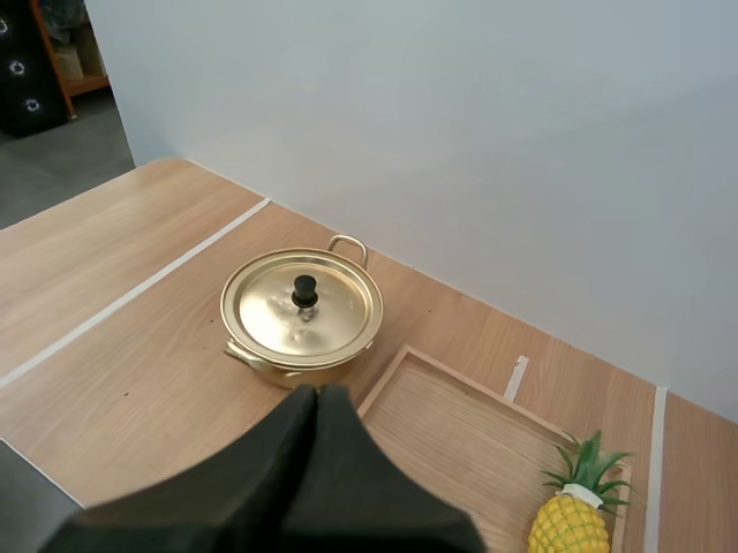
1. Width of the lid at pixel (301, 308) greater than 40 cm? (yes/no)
No.
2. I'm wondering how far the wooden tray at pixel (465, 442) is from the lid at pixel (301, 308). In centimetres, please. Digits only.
21.7
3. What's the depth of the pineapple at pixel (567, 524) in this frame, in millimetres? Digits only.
352
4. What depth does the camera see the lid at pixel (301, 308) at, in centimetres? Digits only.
46.5
